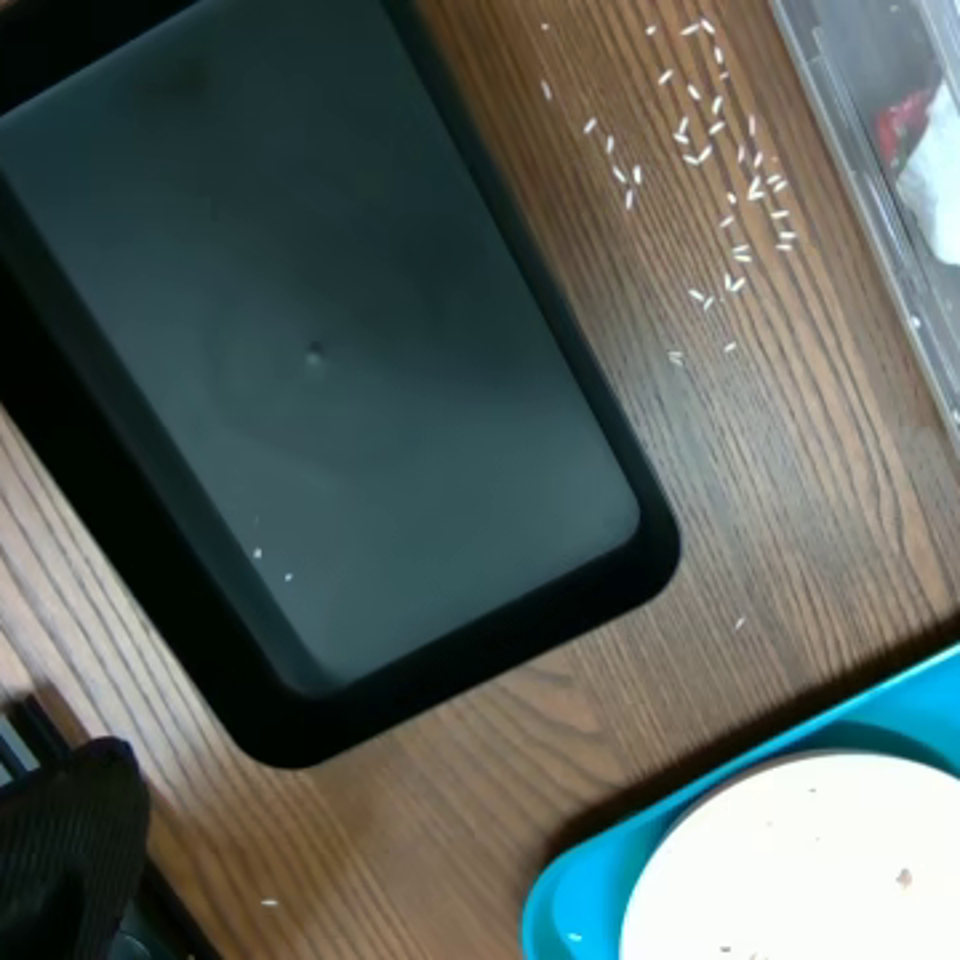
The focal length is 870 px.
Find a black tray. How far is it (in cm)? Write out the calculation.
Location: (342, 457)
Edge pixels: (39, 452), (510, 208)
Apparent size = sqrt((510 - 39)^2 + (452 - 208)^2) = 530 px
Real size: about 19.0 cm
Depth = focal length * real size / apparent size = 870 * 19.0 / 530 = 31.2 cm
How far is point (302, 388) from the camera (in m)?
0.332
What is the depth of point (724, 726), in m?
0.377
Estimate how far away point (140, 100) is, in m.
0.305
